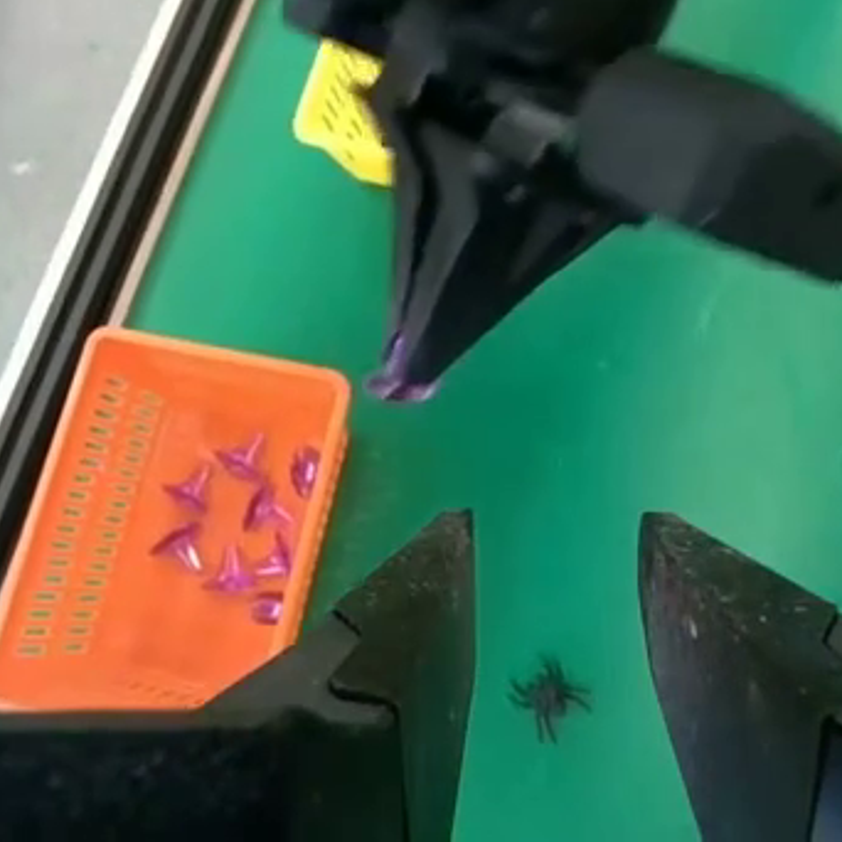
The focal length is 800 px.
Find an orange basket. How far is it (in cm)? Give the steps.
Pixel: (131, 624)
Endpoints: (32, 506), (309, 578)
Apparent size = √((309 - 32)² + (578 - 506)²) = 286 px
True size ≈ 11.6 cm
Depth = focal length × true size / apparent size = 800 × 11.6 / 286 = 32.4 cm
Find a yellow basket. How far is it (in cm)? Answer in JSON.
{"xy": [336, 124], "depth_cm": 36.7}
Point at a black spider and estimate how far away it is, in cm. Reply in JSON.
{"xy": [547, 695], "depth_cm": 33.6}
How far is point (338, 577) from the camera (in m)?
0.354
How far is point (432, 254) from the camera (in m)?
0.215
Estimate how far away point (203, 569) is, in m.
0.353
